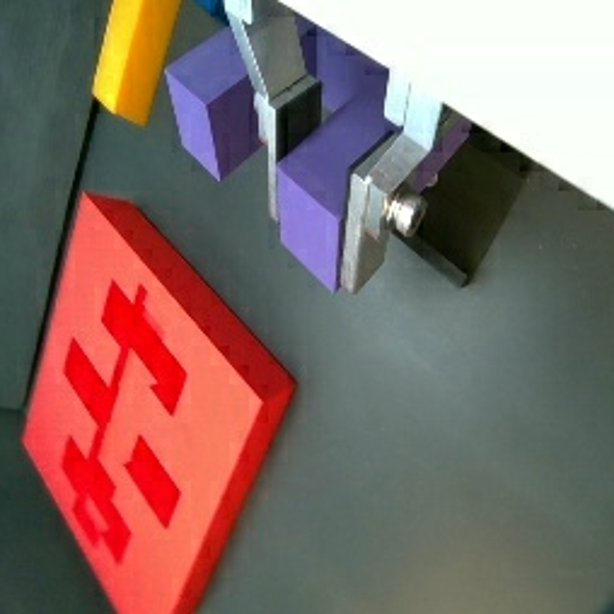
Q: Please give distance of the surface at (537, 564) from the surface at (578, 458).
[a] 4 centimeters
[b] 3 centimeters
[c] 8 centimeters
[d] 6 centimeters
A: d
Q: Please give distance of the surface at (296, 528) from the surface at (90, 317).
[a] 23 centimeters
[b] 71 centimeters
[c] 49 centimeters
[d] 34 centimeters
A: a
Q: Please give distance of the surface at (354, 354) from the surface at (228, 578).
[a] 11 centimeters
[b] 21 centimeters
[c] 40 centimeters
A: b
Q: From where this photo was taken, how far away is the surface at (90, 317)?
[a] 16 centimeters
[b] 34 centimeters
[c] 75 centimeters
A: b
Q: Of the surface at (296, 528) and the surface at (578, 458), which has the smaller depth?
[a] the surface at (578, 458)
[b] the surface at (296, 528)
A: a
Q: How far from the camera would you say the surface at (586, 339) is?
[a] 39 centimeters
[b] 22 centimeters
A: b
